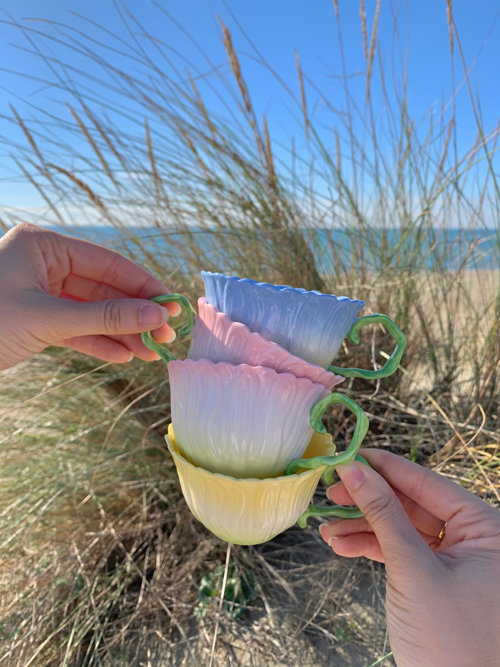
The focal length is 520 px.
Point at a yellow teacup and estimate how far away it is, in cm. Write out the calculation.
Pixel: (249, 497)
Opposite edges: (186, 501), (314, 490)
Span in pixels = sqrt((314 - 186)^2 + (501 - 490)^2) = 128 px
True span ≈ 7.1 cm
Distance from the camera = focal length * true span / span in pixels = 520 * 7.1 / 128 = 28.8 cm
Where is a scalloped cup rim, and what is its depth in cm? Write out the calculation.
Pixel: (286, 288)
Opposite edges: (201, 272), (365, 303)
Span in pixels = sqrt((365 - 201)^2 + (303 - 272)^2) = 167 px
True span ≈ 8.3 cm
Distance from the camera = focal length * true span / span in pixels = 520 * 8.3 / 167 = 25.8 cm
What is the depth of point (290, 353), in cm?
26.4
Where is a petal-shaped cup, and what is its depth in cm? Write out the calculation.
Pixel: (299, 319)
Opposite edges: (205, 287), (401, 355)
Span in pixels = sqrt((401 - 205)^2 + (355 - 287)^2) = 207 px
True span ≈ 10.8 cm
Distance from the camera = focal length * true span / span in pixels = 520 * 10.8 / 207 = 27.1 cm
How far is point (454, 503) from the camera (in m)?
0.339
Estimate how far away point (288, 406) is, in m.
0.271
